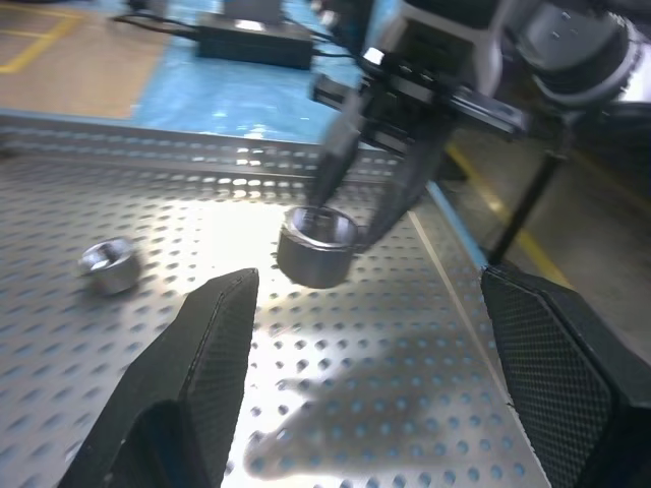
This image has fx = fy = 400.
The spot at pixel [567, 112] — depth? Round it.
~0.30 meters

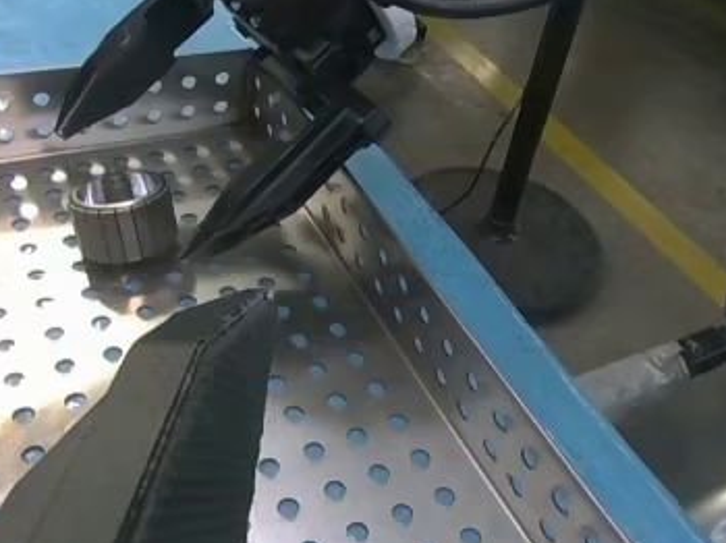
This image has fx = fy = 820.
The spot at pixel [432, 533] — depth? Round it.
~0.23 meters

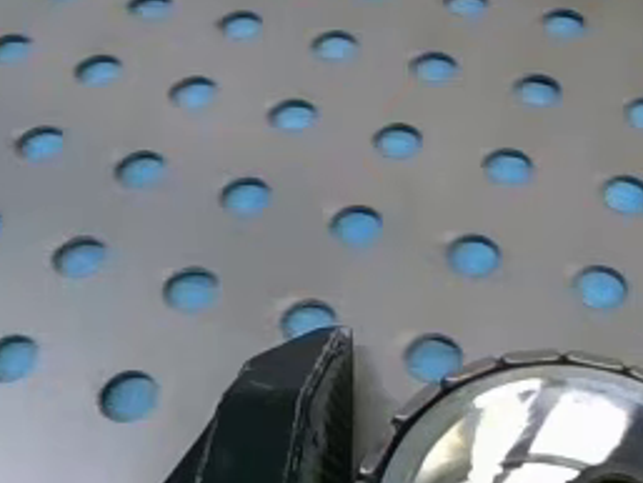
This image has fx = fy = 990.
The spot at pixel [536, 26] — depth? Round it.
~0.15 meters

